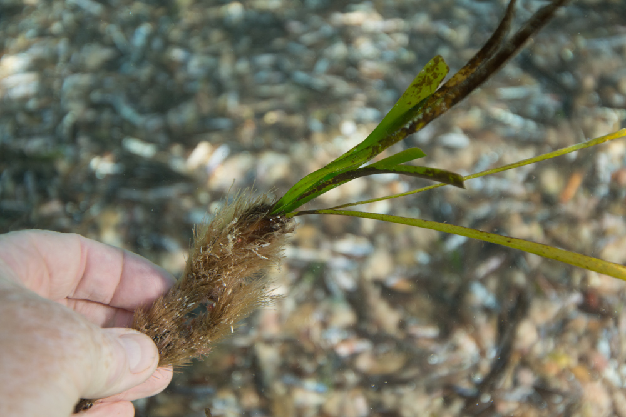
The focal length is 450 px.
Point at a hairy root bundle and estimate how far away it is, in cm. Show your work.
Pixel: (216, 281)
Opposite edges: (159, 364), (270, 204)
Span in pixels = sqrt((270 - 159)**2 + (364 - 204)**2) = 195 px
Real span ~ 8.0 cm
Distance from the camera = focal length * real span / span in pixels = 450 * 8.0 / 195 = 18.5 cm
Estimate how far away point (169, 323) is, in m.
0.184
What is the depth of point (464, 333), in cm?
22.4
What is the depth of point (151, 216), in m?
0.233
